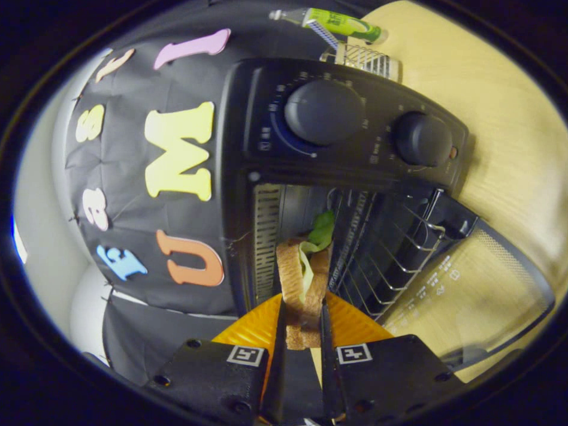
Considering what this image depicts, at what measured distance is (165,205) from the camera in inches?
20.58

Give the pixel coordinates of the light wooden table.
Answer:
(513,129)

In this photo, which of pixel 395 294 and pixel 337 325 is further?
pixel 395 294

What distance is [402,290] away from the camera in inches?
6.10

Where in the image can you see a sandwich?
[304, 285]

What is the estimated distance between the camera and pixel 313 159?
3.55 inches

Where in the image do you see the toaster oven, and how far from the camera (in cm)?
(346, 153), 8.9 cm

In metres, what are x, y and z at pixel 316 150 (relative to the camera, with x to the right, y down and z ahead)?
(0.015, -0.035, 0.087)

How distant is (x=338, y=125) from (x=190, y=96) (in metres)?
0.499

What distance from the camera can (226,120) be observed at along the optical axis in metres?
0.076

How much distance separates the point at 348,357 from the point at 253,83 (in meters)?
0.144

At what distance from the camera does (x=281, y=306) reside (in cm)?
11.6

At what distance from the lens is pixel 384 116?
0.254ft

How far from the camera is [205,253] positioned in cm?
61.5

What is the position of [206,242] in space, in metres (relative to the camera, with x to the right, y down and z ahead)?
(-0.257, 0.108, 0.593)

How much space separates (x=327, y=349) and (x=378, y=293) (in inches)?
5.82

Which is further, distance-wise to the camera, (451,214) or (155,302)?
(155,302)

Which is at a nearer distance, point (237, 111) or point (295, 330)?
point (237, 111)

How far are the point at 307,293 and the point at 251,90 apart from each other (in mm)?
139

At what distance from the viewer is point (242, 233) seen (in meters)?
0.113

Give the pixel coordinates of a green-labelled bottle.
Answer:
(343,23)
